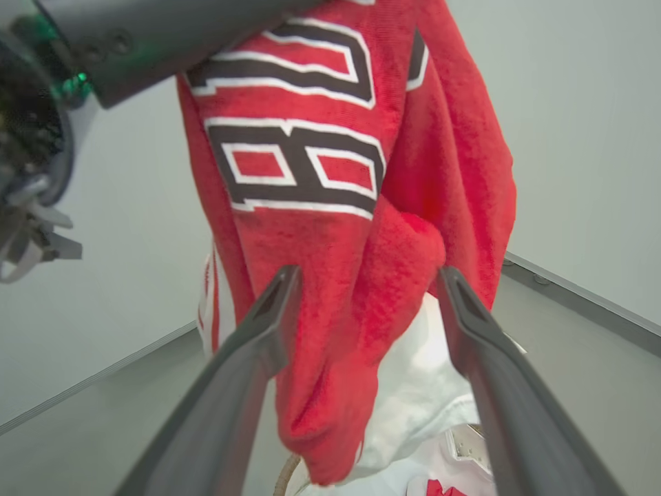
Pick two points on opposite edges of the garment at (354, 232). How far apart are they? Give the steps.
True size ~ 12.5 cm
Endpoints: (228, 284), (511, 169)
Apparent size = sqrt((511 - 228)**2 + (284 - 169)**2) = 305 px
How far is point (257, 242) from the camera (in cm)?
10.7
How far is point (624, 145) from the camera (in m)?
0.499
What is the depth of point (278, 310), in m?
0.089
